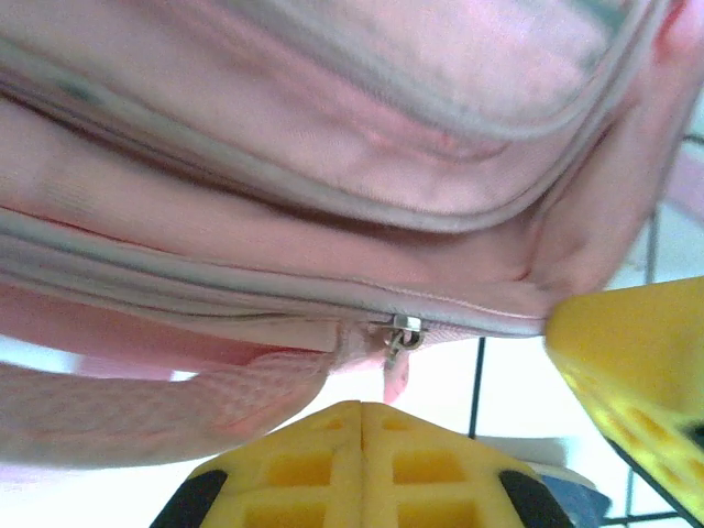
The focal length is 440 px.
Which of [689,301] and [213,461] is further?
[689,301]

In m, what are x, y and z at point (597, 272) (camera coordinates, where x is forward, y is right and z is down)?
(0.132, 0.076, 0.002)

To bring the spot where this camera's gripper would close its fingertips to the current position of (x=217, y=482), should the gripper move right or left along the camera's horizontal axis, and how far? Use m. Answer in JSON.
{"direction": "left", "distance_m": 0.020}

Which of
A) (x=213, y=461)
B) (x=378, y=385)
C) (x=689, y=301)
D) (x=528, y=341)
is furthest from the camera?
(x=528, y=341)

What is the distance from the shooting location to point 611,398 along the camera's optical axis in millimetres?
97

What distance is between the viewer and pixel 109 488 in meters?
0.134

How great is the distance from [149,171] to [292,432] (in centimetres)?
6.8

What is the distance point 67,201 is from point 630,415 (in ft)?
0.427

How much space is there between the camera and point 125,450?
9.3 cm

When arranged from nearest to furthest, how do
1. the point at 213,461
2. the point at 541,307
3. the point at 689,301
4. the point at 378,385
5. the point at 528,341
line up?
the point at 213,461, the point at 689,301, the point at 541,307, the point at 378,385, the point at 528,341

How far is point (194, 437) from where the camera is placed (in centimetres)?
10.1

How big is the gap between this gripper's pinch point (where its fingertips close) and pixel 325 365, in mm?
30

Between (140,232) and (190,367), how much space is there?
4.3cm

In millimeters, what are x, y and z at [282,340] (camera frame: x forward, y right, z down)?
(115, -18, 19)

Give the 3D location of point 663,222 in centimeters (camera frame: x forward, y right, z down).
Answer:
(22.4, 16.3, -2.3)

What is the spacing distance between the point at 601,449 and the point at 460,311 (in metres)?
0.153

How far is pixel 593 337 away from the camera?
0.102 metres

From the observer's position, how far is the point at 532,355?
19.3cm

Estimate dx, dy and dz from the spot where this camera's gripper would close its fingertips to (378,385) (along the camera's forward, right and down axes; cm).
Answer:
(7.1, 1.0, 1.1)

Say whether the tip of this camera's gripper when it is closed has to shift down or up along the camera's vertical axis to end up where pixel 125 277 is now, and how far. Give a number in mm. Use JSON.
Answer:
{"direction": "up", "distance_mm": 32}

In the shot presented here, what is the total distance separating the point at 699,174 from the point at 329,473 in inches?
10.41

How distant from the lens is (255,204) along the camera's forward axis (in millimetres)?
110

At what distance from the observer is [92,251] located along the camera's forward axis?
90mm

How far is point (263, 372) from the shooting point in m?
0.115

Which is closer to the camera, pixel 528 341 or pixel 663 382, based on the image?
pixel 663 382

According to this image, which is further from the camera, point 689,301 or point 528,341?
point 528,341

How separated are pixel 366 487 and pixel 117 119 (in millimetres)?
88
